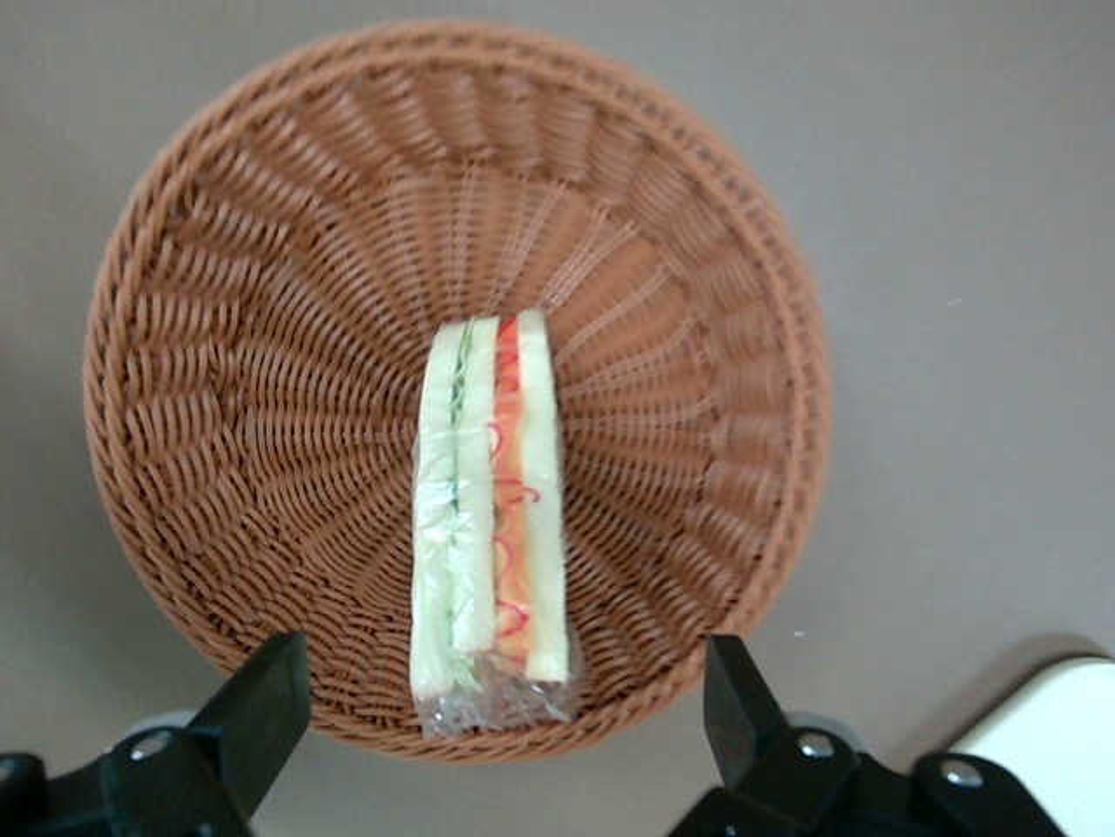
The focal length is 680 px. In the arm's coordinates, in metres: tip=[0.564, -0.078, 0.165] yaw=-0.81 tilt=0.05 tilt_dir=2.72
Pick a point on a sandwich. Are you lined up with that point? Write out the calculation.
Sandwich: at (488, 534)
Spot straight below the gripper: (533, 552)
Offset right in the picture ≈ -0.016 m
Offset up in the picture ≈ 0.005 m
Picture right, in the arm's axes = (cos(yaw), sin(yaw)) = (cos(-0.81), sin(-0.81)) = (0.689, -0.724)
Picture up, in the arm's axes = (-sin(yaw), cos(yaw)) = (0.724, 0.689)
Move = offset right · picture right + offset up · picture up = -0.016 · (0.689, -0.724) + 0.005 · (0.724, 0.689) = (-0.007, 0.015) m
New position = tip + move = (0.564, -0.078) + (-0.007, 0.015) = (0.557, -0.063) m
Length of the move = √((-0.007)² + 0.015²) = 0.017 m
Lined up (within 0.02 m)? 0.017 < 0.02, so yes
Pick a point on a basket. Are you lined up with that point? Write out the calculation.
Basket: at (192, 313)
Spot straight below the gripper: (533, 552)
Offset right in the picture ≈ -0.146 m
Offset up in the picture ≈ 0.079 m
Picture right, in the arm's axes = (cos(yaw), sin(yaw)) = (cos(-0.81), sin(-0.81)) = (0.689, -0.724)
Picture up, in the arm's axes = (-sin(yaw), cos(yaw)) = (0.724, 0.689)
Move = offset right · picture right + offset up · picture up = -0.146 · (0.689, -0.724) + 0.079 · (0.724, 0.689) = (-0.043, 0.160) m
New position = tip + move = (0.564, -0.078) + (-0.043, 0.160) = (0.521, 0.082) m
Length of the move = √((-0.043)² + 0.160²) = 0.166 m
Lined up (within 0.02 m)? 0.166 ≥ 0.02, so no
